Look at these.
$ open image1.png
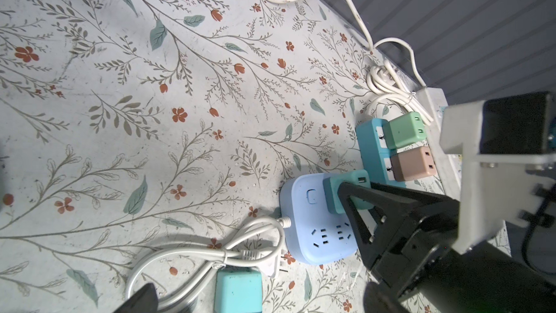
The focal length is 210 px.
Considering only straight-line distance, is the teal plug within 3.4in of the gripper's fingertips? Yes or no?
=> no
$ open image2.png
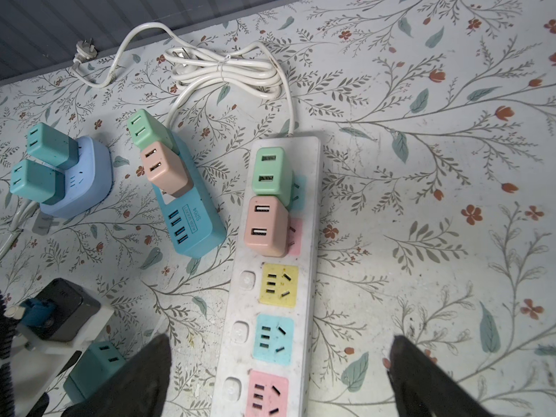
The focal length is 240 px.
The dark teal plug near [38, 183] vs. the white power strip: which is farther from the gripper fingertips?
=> the dark teal plug
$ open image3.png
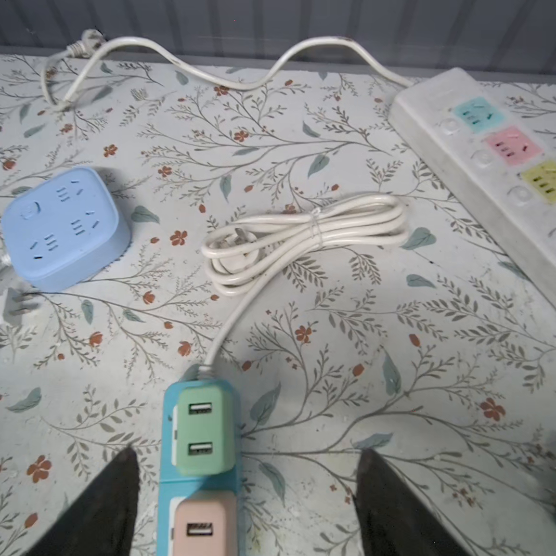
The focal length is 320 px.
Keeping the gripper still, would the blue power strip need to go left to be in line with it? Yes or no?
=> no
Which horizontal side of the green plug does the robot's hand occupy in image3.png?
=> right
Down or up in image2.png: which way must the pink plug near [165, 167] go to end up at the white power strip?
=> down
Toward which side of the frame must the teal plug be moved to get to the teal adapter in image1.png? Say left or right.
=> left
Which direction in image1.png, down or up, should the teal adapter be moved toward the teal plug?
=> up
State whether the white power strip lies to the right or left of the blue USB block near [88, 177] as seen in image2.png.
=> right
